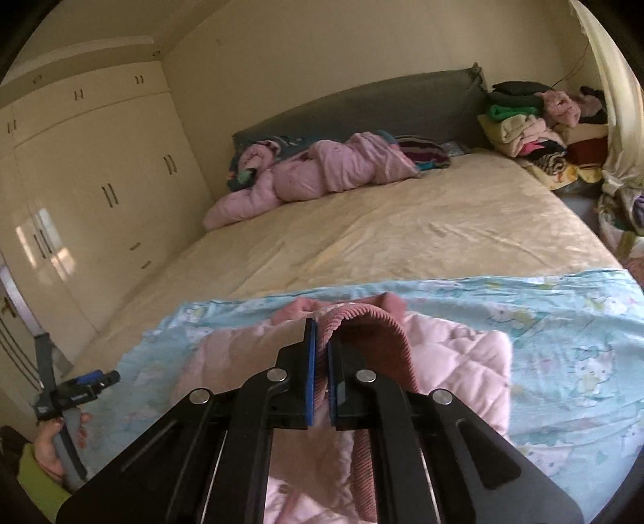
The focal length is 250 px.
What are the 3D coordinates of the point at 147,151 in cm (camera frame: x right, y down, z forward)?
(-173.9, -114.3, 185.2)

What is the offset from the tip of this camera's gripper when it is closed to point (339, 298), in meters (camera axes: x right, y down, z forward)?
(0.039, 0.033, 0.369)

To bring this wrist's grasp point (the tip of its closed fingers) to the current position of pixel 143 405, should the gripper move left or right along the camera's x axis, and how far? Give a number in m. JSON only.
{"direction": "left", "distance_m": 0.414}

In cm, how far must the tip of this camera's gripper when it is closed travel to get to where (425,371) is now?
21.0

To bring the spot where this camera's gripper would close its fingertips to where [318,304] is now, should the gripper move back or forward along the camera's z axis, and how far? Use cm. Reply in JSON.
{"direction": "forward", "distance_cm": 36.2}

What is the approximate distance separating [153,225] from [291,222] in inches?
67.94

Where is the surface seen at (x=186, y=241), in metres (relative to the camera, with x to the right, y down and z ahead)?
(-1.416, -0.245, 2.354)

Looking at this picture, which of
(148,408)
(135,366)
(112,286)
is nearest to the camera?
(148,408)

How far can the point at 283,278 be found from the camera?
2.287ft

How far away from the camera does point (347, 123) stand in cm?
161.1

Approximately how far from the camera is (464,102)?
1.20 m

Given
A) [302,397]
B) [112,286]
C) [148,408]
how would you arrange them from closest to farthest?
[302,397]
[148,408]
[112,286]

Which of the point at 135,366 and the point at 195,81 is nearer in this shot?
the point at 135,366

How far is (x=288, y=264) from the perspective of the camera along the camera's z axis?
763 mm

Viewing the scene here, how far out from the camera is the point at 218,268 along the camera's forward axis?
0.96 meters

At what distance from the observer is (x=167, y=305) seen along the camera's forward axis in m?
0.81

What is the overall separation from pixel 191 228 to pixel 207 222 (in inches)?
44.05

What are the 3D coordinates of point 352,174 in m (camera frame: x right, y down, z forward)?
(0.161, -0.443, 1.159)

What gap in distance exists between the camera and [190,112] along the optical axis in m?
2.10

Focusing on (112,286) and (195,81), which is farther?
(195,81)

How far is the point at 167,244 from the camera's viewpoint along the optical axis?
2.12 m

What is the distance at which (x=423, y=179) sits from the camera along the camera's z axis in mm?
1043

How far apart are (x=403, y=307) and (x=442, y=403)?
35.4cm

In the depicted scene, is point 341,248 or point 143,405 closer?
point 143,405

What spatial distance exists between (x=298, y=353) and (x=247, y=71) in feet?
8.32

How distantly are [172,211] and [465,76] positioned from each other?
2881mm

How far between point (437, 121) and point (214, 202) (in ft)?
8.24
